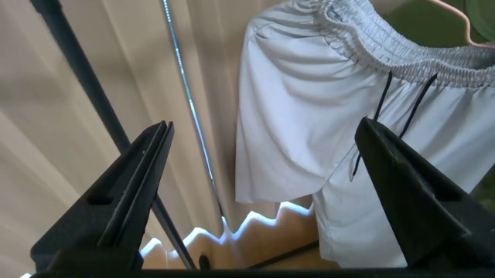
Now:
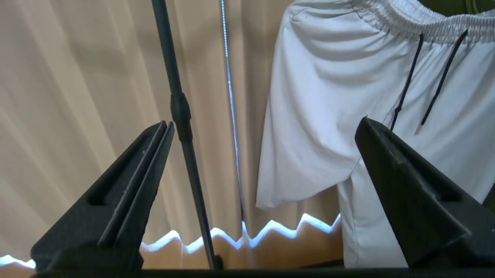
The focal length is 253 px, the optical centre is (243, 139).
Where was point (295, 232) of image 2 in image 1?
[274, 220]
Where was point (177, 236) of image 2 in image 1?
[159, 243]
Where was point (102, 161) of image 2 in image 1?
[60, 193]
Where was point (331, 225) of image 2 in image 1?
[308, 208]
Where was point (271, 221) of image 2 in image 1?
[251, 212]
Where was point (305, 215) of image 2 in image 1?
[283, 202]
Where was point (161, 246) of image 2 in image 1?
[146, 253]
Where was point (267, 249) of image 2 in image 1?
[250, 241]
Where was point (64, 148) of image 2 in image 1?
[10, 189]
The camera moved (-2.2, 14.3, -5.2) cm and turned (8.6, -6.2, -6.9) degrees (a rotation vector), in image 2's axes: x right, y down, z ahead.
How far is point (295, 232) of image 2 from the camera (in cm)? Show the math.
Match in image 1: (274, 220)
Lens distortion: small
With the camera's turn undone = (274, 220) rotated by (-8.6, 6.2, 6.9) degrees = (292, 271)
Disparity in y = 271 - 232 = 39 px
Pixels from centre = 271 - 139 = 132 px
Depth = (focal length * move down - pixels from centre * move ahead) / disparity = (253 * 14.3 - 132 * (-5.2)) / 39 = (3617.9 - (-686.4)) / 39 = 4304.3 / 39 = 110.4 cm
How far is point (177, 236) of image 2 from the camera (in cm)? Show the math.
Match in image 1: (159, 243)
Lens distortion: small
With the camera's turn undone = (159, 243) rotated by (-8.6, 6.2, 6.9) degrees = (169, 276)
Disparity in y = 276 - 236 = 40 px
Pixels from centre = 276 - 139 = 137 px
Depth = (focal length * move down - pixels from centre * move ahead) / disparity = (253 * 14.3 - 137 * (-5.2)) / 40 = (3617.9 - (-712.4)) / 40 = 4330.3 / 40 = 108.3 cm
